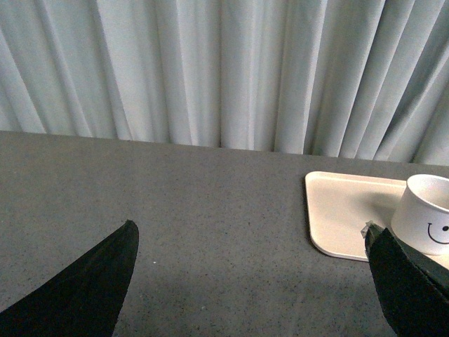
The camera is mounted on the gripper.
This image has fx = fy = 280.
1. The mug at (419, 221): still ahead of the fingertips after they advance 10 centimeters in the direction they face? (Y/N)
Y
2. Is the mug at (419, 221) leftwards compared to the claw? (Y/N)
N
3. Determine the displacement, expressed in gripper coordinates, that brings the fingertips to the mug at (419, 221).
right: 25.1 centimeters, down: 17.1 centimeters and forward: 20.9 centimeters
